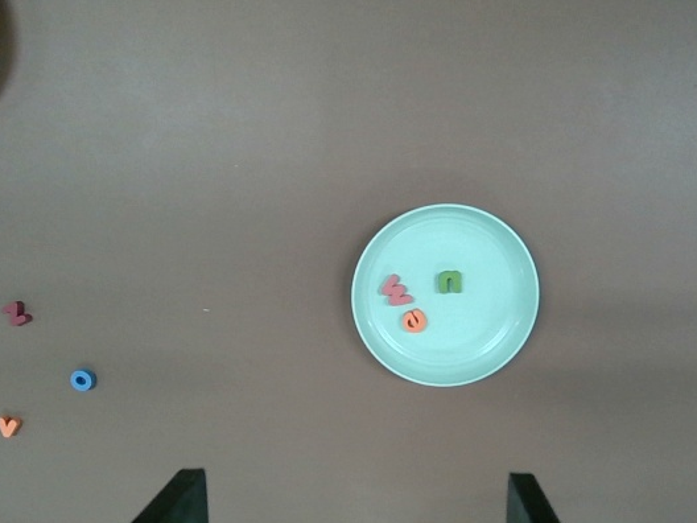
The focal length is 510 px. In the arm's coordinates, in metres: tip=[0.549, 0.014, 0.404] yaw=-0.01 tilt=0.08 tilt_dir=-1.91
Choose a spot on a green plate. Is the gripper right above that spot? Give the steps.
Green plate: pixel (498, 342)
Spot straight below the gripper: (391, 281)
Gap right in the picture ≈ 0.117 m
Gap up in the picture ≈ -0.069 m
Picture right, in the arm's axes = (cos(yaw), sin(yaw)) = (cos(-0.01), sin(-0.01)) = (1.000, -0.010)
Picture up, in the arm's axes = (-sin(yaw), cos(yaw)) = (0.010, 1.000)
Move = gap right × picture right + gap up × picture up = 0.117 × (1.000, -0.010) + (-0.069) × (0.010, 1.000) = (0.116, -0.070) m
Goal = tip + move = (0.549, 0.014) + (0.116, -0.070) = (0.665, -0.056) m
Length of the move = √(0.116² + (-0.070)²) = 0.135 m
Lined up (within 0.02 m)? 0.135 ≥ 0.02, so no
